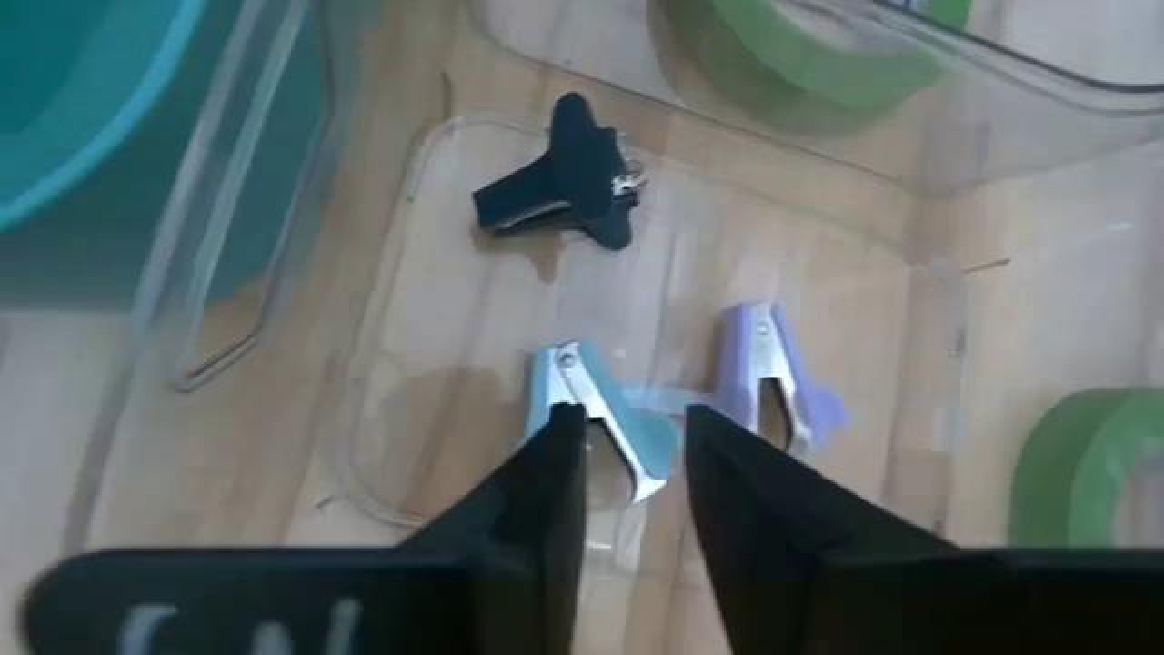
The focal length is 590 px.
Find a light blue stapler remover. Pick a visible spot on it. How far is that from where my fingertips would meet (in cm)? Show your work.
Where the fingertips would meet: at (641, 437), depth ≈ 11.0 cm
Light blue stapler remover: at (571, 379), depth ≈ 18.5 cm
Forward = object depth - fingertip depth = 18.5 - 11.0 = 7.5 cm
Right of the fingertips ≈ -1.5 cm
Down from the fingertips ≈ -0.5 cm
Straight-line distance = √(forward² + right² + down²) = √(7.5² + (-1.5)² + (-0.5)²) = 7.7 cm
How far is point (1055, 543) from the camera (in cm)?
21.7
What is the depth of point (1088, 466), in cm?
21.8
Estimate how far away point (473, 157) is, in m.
0.205
